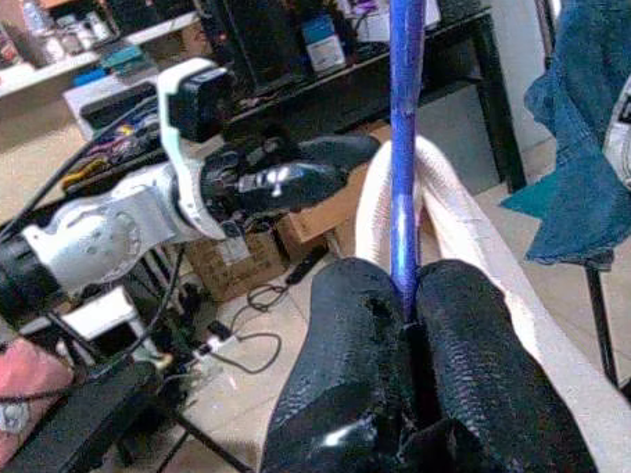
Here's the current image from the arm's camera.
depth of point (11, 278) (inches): 14.0
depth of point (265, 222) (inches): 14.4
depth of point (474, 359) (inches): 2.6
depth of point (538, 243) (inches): 26.9
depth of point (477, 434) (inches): 2.3
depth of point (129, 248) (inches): 15.0
